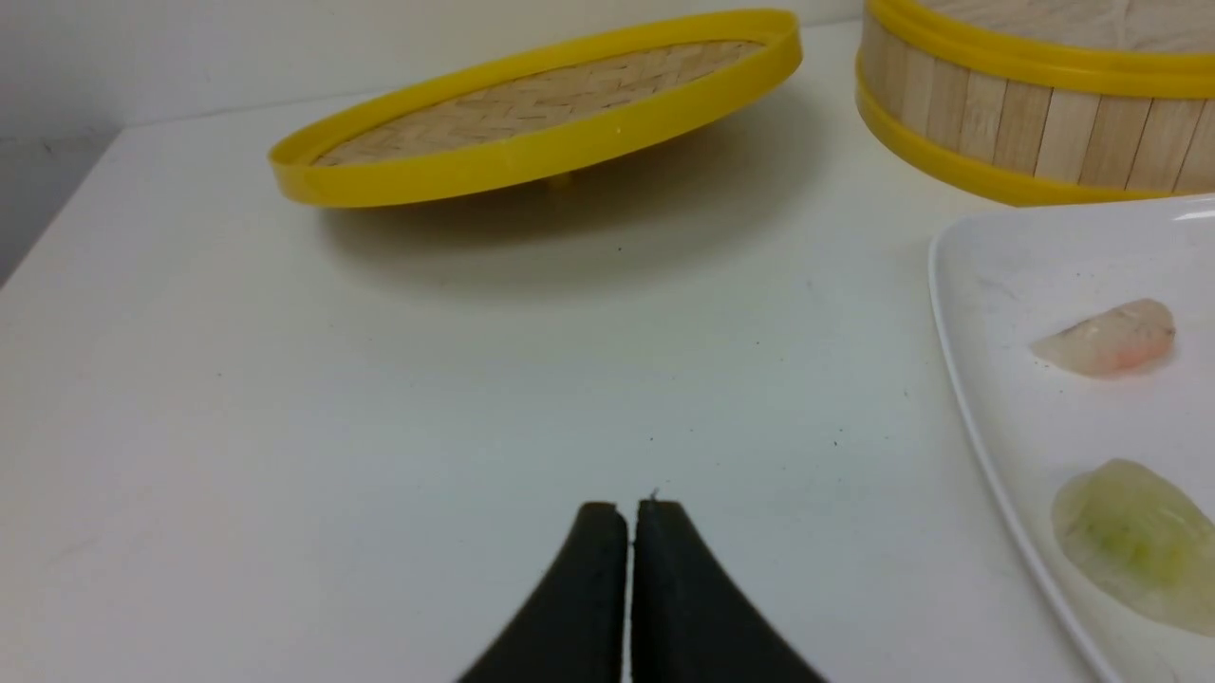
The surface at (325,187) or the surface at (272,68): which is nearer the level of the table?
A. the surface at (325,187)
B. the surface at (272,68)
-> B. the surface at (272,68)
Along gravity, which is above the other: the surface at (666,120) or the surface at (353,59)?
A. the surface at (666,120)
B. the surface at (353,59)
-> A. the surface at (666,120)
